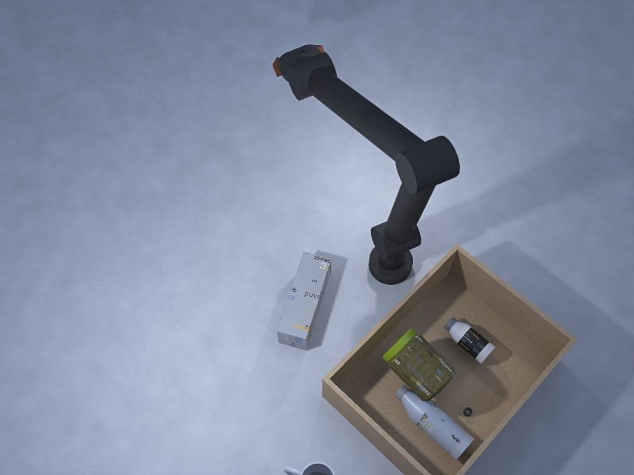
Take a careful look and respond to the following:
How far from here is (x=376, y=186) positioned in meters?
1.694

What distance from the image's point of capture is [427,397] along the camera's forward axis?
1.355 metres

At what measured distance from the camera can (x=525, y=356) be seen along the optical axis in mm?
1494

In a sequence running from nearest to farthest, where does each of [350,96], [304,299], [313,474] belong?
[350,96] < [313,474] < [304,299]

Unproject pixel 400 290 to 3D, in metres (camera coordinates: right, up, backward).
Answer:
(0.182, -0.117, -1.568)

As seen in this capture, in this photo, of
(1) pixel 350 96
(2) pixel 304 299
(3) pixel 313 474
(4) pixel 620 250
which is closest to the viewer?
(1) pixel 350 96

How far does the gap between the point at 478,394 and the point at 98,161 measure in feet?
3.371

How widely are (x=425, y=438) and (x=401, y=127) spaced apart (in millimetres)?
624

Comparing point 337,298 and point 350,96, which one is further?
point 337,298

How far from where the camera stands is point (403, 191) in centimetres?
123.7

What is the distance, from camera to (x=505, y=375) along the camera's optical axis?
4.840ft

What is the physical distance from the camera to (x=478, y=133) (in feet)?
5.787

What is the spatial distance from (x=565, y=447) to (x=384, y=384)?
0.371m

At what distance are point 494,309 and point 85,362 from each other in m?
0.868

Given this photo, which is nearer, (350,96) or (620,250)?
(350,96)

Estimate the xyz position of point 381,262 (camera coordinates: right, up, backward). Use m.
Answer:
(0.139, -0.054, -1.545)

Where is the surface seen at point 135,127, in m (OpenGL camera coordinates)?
(-0.450, 0.274, -1.778)

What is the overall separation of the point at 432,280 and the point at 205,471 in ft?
1.942

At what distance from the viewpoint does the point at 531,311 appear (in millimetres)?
1427

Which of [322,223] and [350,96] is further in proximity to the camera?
[322,223]

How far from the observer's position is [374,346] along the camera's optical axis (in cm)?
148.3

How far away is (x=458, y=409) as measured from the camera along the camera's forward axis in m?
1.443

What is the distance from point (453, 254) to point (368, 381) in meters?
0.315
